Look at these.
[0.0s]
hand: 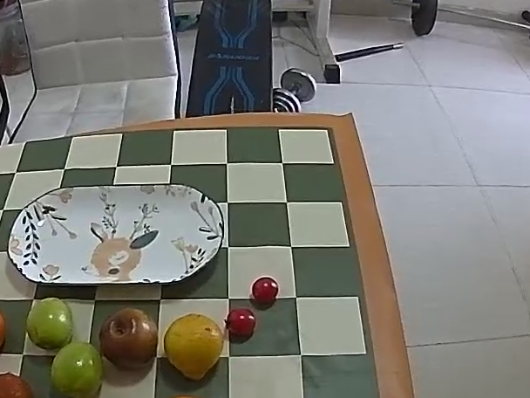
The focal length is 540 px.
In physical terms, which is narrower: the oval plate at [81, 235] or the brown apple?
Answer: the brown apple
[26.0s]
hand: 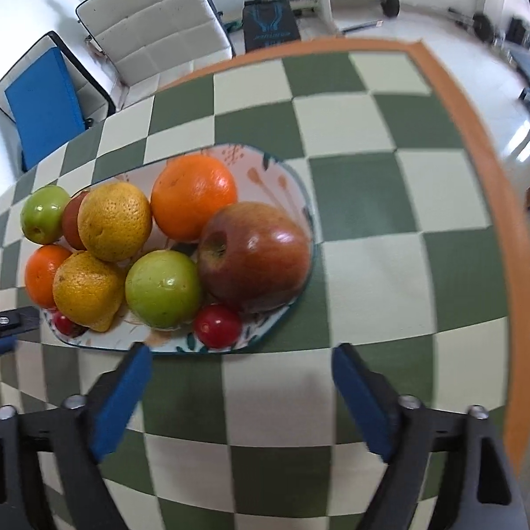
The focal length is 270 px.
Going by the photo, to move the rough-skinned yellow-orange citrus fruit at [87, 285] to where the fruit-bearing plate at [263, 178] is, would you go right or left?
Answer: right
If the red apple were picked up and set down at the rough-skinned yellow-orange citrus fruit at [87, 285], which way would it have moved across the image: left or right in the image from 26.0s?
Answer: left
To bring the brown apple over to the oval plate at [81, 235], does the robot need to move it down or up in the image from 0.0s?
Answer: up
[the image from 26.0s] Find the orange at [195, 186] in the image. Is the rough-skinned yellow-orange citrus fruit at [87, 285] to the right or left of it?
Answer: left
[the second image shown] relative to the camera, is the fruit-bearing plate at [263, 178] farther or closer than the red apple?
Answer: farther
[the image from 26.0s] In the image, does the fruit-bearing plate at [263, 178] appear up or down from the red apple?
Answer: up
